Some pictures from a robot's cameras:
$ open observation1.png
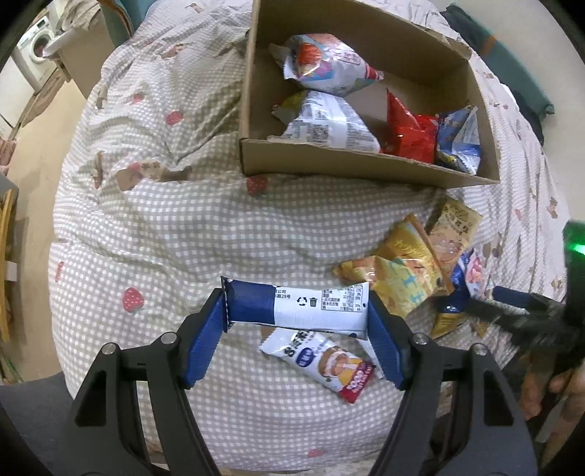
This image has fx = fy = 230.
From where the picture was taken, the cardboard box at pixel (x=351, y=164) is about 16.4 centimetres away.
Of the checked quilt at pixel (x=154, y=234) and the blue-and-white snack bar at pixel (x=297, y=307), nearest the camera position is the blue-and-white snack bar.
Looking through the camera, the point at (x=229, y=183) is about 18.8 centimetres away.
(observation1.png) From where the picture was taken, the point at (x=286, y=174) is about 20.4 centimetres away.
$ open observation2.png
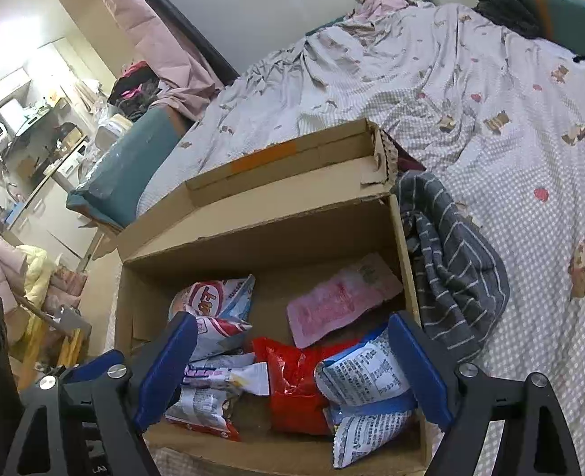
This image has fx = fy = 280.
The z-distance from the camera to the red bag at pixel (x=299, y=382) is 19.5 centimetres.
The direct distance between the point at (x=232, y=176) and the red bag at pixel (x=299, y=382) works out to 29.3 centimetres.
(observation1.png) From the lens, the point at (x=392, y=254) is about 18.4 centimetres away.
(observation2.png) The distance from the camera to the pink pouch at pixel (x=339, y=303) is 25.6 centimetres.
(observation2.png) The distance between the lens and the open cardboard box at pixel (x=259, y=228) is 21.2 centimetres.
